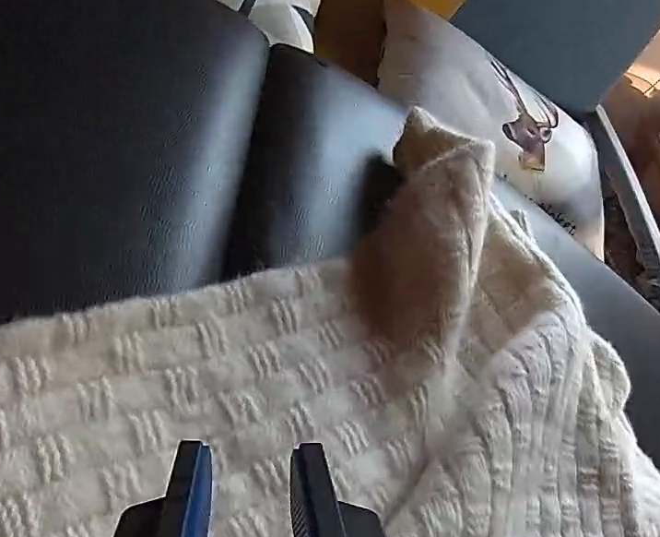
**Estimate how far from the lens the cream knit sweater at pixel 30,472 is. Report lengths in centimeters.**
16

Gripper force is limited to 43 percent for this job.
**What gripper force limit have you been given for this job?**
43 percent

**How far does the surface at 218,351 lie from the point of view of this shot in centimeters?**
22

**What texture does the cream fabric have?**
Raised, ribbed basket-weave-like knit

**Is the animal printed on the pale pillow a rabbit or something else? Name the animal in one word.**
Deer

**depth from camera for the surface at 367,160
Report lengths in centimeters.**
40

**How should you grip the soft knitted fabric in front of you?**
Pinch a fold gently, without snagging

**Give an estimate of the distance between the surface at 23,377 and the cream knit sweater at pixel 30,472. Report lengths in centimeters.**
4

